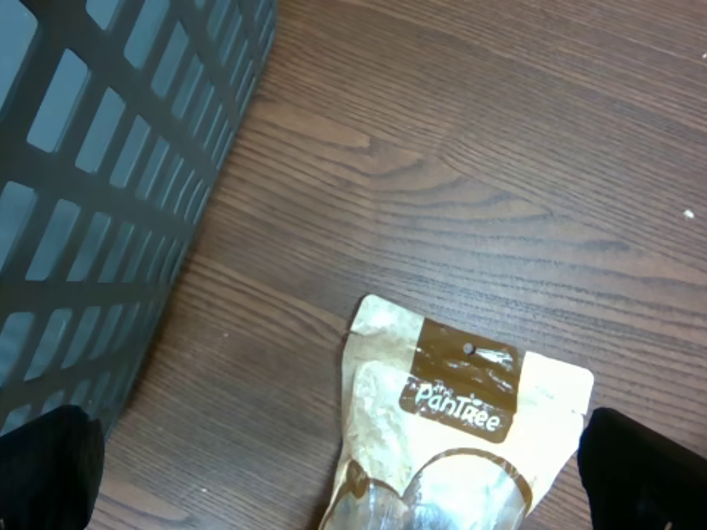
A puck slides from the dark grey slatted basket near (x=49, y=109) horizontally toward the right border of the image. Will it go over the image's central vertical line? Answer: yes
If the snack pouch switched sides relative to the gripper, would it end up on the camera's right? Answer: no
